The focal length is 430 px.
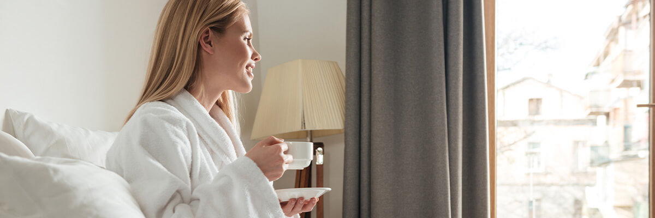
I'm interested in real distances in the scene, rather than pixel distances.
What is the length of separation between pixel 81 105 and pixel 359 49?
1.33m

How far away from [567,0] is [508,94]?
1.78 feet

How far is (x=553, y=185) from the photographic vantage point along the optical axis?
214 cm

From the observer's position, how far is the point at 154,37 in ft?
3.29

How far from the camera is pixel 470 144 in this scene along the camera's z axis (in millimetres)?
2111

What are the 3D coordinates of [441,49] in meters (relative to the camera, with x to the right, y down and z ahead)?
(0.54, -0.28, 2.04)

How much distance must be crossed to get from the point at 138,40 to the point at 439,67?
1.30m

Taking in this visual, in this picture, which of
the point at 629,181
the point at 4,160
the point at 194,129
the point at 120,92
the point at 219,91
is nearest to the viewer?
the point at 4,160

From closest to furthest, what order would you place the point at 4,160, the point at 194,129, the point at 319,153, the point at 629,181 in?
the point at 4,160 → the point at 194,129 → the point at 319,153 → the point at 629,181

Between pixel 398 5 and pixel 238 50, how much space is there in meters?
1.31

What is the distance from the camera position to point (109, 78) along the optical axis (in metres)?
1.28

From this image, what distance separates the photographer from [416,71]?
208 cm

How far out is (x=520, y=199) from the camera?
220cm

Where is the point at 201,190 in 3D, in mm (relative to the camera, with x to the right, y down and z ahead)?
(-222, 144, 762)

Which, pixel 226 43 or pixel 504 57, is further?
pixel 504 57

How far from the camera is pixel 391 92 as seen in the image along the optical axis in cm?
209

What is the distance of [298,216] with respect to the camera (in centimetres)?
115

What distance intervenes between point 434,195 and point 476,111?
1.48 feet

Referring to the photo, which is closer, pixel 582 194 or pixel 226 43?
pixel 226 43

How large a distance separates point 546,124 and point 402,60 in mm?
797

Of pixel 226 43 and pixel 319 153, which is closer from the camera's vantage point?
pixel 226 43

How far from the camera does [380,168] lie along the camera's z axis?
205 cm

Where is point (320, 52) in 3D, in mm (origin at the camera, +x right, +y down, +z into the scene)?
(-38, -316, 2393)
